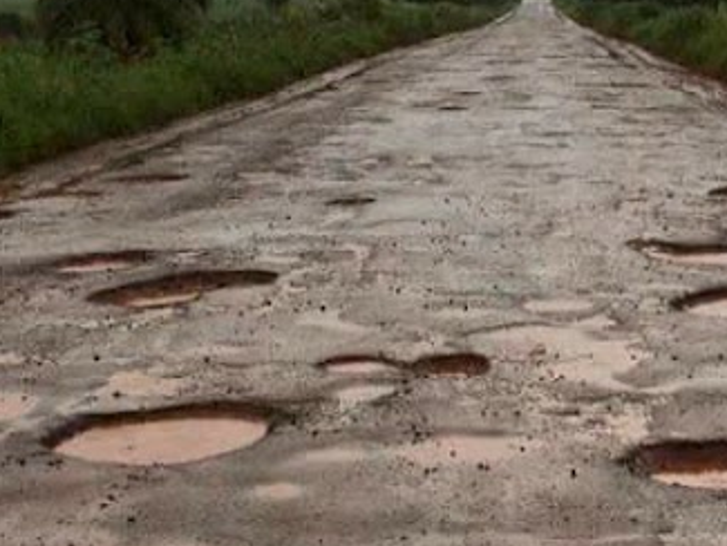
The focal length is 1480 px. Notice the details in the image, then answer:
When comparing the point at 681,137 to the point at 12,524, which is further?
the point at 681,137

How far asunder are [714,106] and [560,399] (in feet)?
46.4

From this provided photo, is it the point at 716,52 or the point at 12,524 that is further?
the point at 716,52

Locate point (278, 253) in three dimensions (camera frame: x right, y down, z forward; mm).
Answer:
(-475, -107, 8346)

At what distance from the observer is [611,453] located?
15.2ft

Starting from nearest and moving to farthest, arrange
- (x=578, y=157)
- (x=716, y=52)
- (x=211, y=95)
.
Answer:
(x=578, y=157) → (x=211, y=95) → (x=716, y=52)

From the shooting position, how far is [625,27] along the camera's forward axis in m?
50.2

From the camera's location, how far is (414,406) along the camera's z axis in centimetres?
522

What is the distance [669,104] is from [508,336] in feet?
44.4

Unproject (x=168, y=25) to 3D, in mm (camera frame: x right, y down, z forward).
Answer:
(-2781, -3542, 21396)

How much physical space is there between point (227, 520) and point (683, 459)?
1.45m

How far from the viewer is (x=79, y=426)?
16.9 feet

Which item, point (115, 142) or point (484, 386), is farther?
point (115, 142)

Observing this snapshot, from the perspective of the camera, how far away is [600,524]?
158 inches

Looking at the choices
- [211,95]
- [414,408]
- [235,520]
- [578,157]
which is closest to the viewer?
[235,520]

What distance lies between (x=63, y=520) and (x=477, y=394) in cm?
172

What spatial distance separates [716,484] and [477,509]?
0.76 m

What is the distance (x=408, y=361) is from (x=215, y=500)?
167 cm

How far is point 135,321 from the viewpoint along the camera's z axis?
22.1 feet

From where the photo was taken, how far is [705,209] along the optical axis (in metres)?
9.64

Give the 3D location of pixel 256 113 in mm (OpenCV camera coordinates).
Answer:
(-1356, -2027, 18858)

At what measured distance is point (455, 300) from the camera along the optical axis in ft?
22.8

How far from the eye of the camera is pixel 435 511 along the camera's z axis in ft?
13.6
